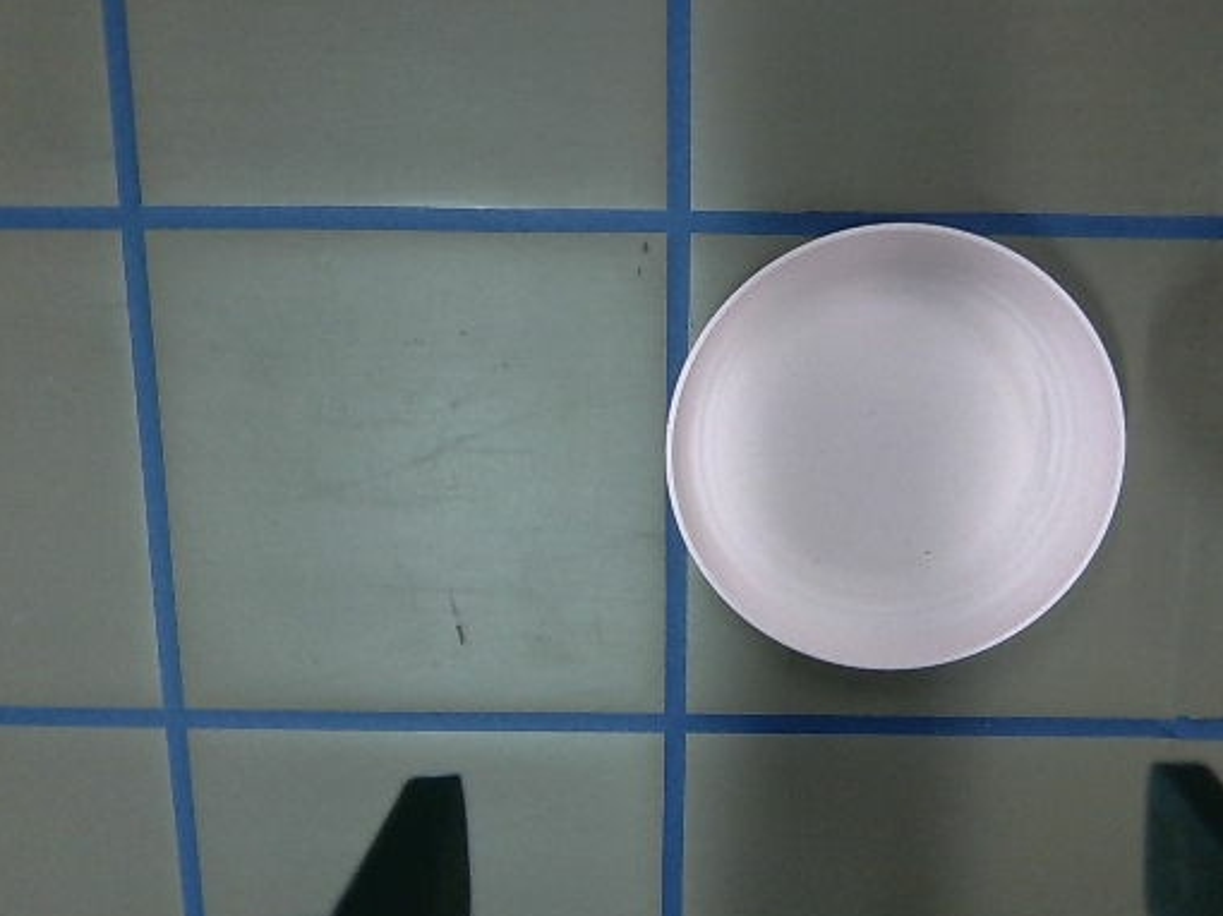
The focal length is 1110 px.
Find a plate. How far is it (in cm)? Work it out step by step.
Pixel: (900, 420)
Opposite edges: (667, 446), (1123, 446)
Span in the image = 1123 - 667 = 456 px
Physical span ≈ 19.9 cm
Distance = focal length · physical span / span in the image = 1110 · 19.9 / 456 = 48.4 cm
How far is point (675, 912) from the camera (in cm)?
55.8
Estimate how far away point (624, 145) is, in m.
0.484
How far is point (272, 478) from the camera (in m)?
0.514
